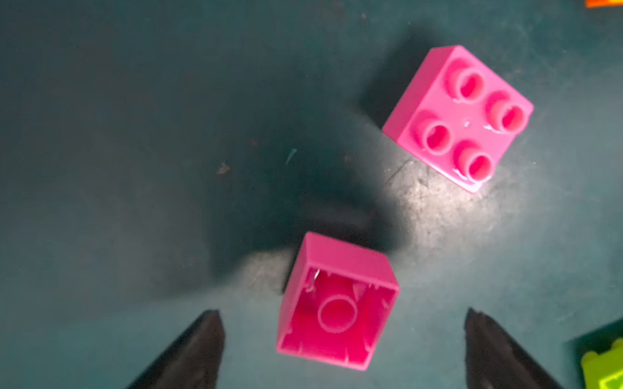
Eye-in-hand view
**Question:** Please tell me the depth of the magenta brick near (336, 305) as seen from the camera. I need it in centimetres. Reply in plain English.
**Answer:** I'd say 10.5 cm.

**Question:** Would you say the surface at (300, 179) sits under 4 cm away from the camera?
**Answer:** No.

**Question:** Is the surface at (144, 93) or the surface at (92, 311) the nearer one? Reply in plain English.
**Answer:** The surface at (144, 93) is nearer the lens.

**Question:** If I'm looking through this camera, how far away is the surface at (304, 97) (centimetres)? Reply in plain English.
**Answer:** I'd say 9.9 cm.

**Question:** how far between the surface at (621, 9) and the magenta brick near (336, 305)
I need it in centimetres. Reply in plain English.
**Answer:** The distance is about 13.4 cm.

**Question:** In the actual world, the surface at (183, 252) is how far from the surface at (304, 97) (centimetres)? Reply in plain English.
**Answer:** Approximately 6.5 cm.

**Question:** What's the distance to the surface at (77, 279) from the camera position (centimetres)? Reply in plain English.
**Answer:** Its depth is about 11.9 cm.

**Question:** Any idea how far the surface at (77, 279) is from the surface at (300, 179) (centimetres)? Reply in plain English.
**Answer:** About 8.1 cm apart.

